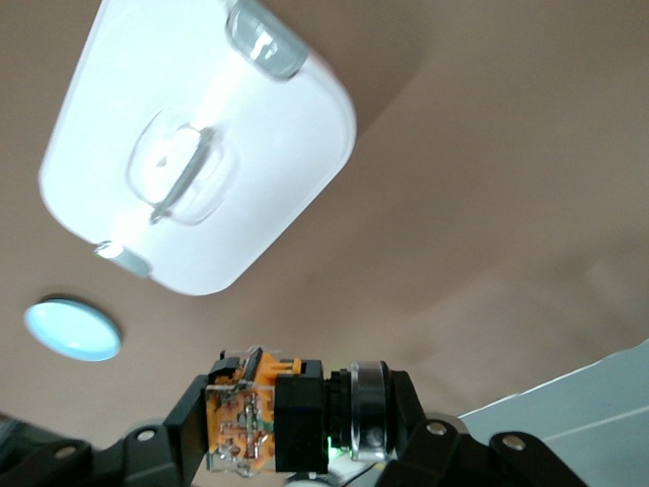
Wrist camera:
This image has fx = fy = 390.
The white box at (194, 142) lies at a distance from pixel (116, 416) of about 1008 millimetres.
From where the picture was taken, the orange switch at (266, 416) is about 132 millimetres away.
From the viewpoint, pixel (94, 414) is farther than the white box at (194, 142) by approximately 704 millimetres.
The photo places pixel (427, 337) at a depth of 740 millimetres.
